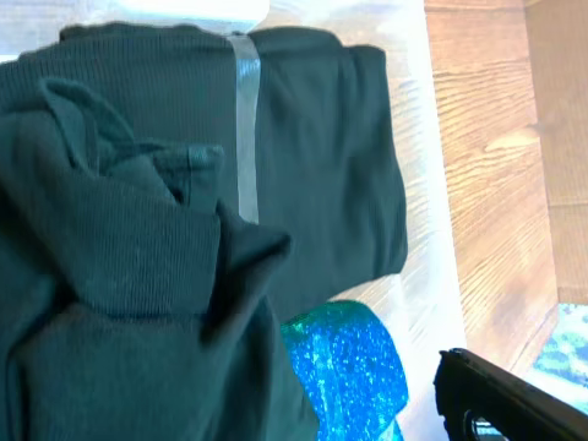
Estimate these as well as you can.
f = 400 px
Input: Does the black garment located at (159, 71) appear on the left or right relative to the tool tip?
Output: left
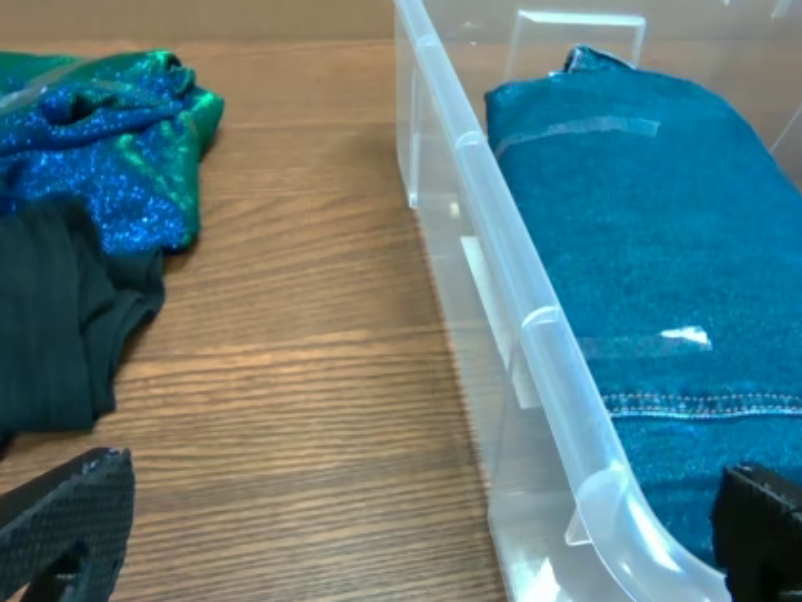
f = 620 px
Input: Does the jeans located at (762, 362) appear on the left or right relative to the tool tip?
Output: right
